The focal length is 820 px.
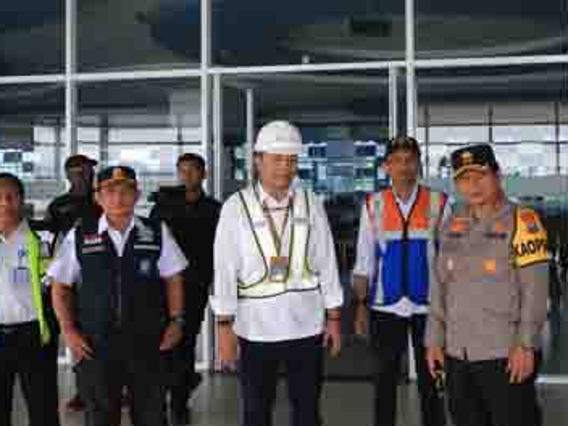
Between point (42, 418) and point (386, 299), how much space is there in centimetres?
167

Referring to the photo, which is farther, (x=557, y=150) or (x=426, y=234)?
(x=557, y=150)

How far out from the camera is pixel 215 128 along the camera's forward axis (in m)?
6.72

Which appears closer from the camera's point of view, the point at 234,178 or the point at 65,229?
the point at 65,229

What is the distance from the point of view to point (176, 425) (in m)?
5.08

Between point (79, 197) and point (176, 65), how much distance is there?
76.5 inches

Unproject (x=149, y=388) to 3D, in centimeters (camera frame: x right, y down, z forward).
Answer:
(-55, 73, 360)

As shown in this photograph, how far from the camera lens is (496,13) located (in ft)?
19.5

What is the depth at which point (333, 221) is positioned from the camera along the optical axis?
6.67 meters

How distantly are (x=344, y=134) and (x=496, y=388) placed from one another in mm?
3677

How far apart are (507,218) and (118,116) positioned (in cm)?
461

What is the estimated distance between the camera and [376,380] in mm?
4248

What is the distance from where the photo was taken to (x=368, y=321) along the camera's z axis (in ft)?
13.8

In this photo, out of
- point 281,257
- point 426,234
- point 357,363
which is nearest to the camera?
point 281,257

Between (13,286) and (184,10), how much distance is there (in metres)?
3.63

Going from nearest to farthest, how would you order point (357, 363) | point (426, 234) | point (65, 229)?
point (426, 234)
point (65, 229)
point (357, 363)

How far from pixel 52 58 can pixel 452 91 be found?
3.43 metres

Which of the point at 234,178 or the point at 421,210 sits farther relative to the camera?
the point at 234,178

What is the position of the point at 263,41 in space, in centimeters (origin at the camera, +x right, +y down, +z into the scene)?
(-16, -136, 650)

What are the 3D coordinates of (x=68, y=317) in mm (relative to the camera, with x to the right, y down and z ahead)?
(-896, 432, 3640)

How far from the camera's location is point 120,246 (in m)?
3.60

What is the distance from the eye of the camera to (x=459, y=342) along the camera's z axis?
3.15 metres

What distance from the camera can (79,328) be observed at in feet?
12.0
